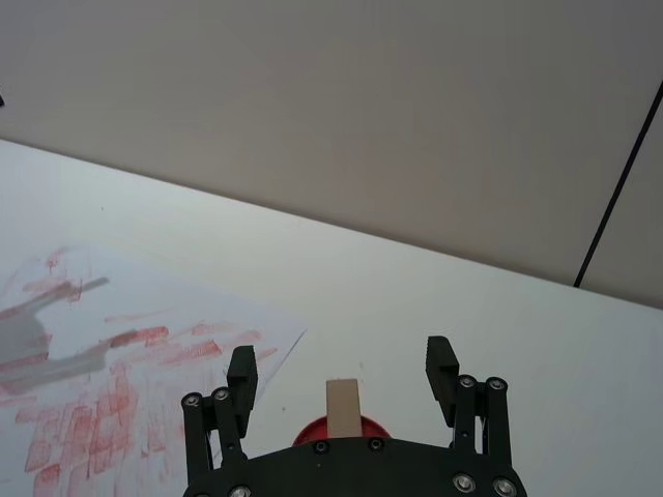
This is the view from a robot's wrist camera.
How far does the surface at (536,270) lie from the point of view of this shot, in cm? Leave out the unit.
38.4
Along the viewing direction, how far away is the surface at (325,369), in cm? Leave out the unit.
30.2
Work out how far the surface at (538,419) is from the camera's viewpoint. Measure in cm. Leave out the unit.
26.9
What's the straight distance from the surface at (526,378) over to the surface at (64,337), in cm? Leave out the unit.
35.1
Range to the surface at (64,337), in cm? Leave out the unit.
31.4
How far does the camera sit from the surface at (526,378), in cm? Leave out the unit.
29.5
